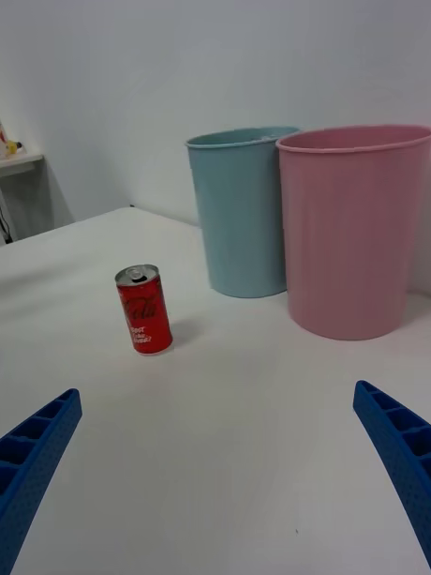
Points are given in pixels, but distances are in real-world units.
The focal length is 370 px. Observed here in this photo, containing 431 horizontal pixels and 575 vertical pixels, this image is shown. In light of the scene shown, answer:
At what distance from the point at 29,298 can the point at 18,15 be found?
3.745ft

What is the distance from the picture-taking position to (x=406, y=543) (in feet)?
0.811

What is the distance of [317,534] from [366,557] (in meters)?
0.034

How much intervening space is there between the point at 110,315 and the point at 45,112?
1.193 metres

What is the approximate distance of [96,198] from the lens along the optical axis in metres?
1.334

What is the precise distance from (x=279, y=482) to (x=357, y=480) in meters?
0.062

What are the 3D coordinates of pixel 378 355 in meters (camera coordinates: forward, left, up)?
(0.415, -0.184, -0.077)

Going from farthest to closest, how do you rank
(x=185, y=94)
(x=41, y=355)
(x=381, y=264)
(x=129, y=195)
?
1. (x=129, y=195)
2. (x=185, y=94)
3. (x=41, y=355)
4. (x=381, y=264)

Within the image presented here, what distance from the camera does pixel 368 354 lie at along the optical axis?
41.8 centimetres

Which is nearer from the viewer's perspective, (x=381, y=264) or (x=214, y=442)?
(x=214, y=442)

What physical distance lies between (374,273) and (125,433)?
1.013ft

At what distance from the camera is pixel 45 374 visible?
45.4 centimetres

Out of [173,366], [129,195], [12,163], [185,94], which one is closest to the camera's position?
[173,366]

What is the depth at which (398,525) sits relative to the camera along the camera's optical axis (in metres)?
0.258

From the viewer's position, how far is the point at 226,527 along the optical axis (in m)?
0.271

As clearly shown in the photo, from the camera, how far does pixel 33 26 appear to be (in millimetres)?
1169

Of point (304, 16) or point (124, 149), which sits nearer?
point (304, 16)

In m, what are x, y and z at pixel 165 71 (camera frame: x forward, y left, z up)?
(0.762, 0.104, 0.447)

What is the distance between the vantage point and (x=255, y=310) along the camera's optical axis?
0.529 metres

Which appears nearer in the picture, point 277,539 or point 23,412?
point 277,539

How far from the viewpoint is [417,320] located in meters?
0.462

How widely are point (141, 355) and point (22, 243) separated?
2.075 feet

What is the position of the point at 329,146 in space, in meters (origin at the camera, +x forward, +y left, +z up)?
(0.475, -0.147, 0.181)
